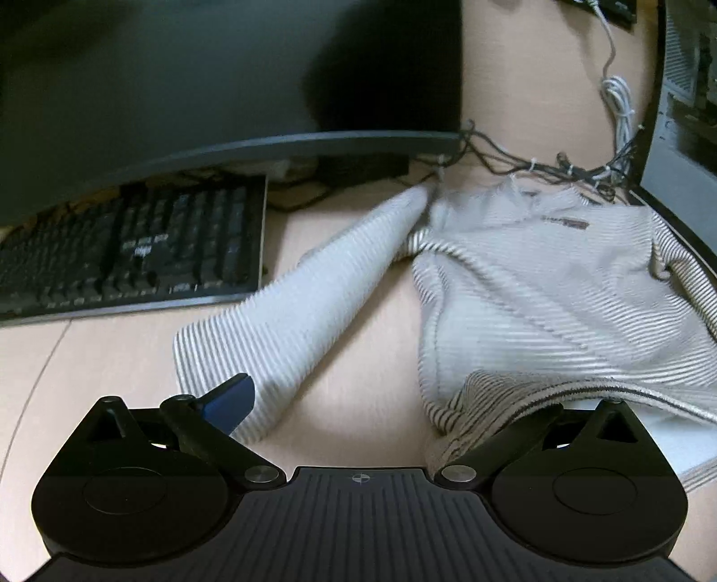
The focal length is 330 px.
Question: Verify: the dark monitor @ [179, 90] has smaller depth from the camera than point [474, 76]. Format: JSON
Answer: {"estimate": true}

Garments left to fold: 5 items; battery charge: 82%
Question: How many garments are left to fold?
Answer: 5 items

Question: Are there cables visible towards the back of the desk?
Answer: Yes, cables are visible towards the back of the desk.

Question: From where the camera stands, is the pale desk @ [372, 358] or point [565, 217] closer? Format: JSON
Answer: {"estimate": "pale desk @ [372, 358]"}

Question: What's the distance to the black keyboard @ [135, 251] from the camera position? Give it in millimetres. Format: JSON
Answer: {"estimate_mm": 239}

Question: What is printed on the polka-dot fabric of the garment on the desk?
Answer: The garment is striped, not polka-dotted.

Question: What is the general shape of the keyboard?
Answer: An elongated rectangle

